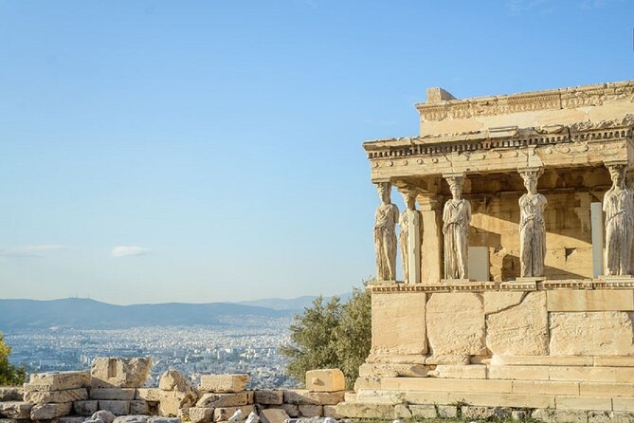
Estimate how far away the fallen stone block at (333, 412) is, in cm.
1810.9
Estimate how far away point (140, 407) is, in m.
18.828
